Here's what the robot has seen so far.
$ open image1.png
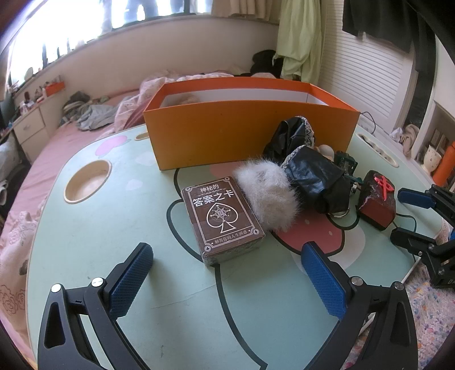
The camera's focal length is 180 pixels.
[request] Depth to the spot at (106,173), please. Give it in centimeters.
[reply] 17.1
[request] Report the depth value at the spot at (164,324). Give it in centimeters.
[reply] 7.6
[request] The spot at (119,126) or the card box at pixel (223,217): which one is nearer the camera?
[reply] card box at pixel (223,217)
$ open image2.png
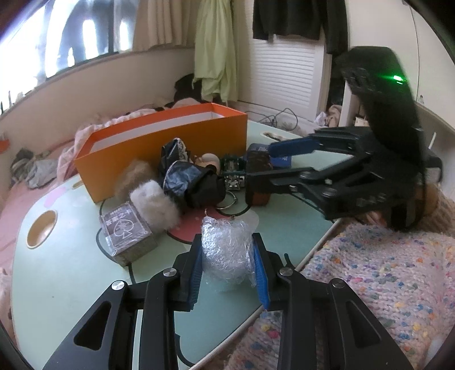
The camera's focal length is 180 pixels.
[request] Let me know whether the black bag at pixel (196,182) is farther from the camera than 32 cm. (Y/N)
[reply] N
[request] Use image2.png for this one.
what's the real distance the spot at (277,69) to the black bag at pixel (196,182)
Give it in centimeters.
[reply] 93.5
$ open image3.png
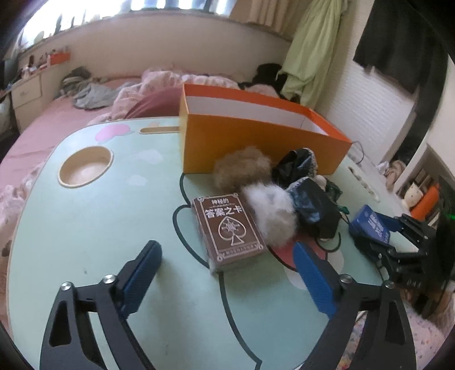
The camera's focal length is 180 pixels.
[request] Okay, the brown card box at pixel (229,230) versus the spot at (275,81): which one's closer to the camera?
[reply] brown card box at pixel (229,230)
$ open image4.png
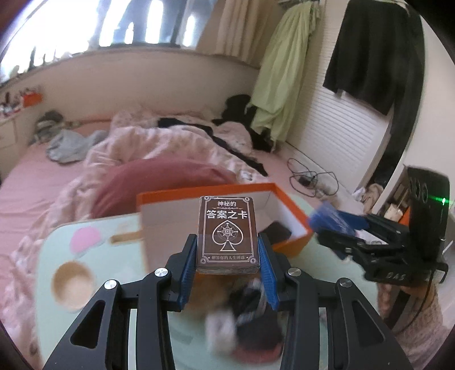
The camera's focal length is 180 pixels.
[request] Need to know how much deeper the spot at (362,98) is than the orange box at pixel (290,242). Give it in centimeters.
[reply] 30.9
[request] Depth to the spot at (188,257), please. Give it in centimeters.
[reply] 9.1
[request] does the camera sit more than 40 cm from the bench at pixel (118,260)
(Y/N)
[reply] N
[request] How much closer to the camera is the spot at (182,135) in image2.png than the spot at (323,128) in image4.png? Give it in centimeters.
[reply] 61.3
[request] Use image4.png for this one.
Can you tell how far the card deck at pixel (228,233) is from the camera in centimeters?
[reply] 10.6
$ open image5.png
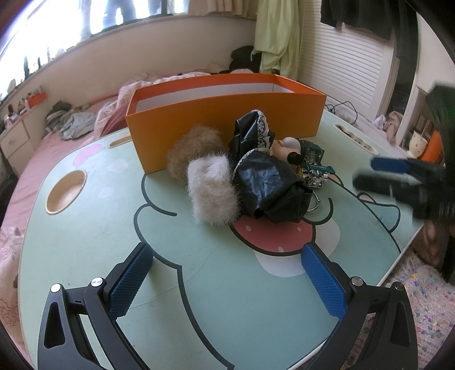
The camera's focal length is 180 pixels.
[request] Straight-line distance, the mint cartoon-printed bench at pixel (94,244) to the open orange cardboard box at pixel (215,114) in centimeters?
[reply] 15.2
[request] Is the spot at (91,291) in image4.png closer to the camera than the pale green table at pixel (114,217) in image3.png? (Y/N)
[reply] N
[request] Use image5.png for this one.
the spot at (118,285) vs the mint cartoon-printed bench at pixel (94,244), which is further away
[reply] mint cartoon-printed bench at pixel (94,244)
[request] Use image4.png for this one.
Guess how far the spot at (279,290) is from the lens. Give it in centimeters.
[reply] 6.8
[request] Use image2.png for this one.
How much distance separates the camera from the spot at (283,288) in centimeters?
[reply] 6.8
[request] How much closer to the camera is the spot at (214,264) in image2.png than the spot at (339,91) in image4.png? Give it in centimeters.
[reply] 56.4
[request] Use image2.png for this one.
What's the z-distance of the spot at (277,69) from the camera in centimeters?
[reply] 74.1
